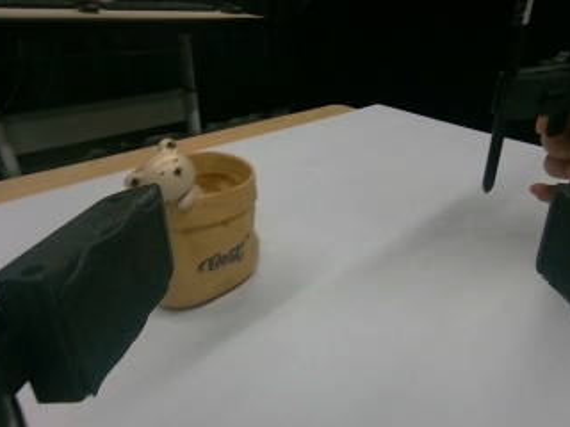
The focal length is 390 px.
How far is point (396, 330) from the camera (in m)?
0.244
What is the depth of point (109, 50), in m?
1.711
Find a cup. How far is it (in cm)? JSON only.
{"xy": [218, 235], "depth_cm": 23.3}
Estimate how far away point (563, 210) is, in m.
0.082
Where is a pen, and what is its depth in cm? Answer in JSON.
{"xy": [496, 134], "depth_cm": 23.8}
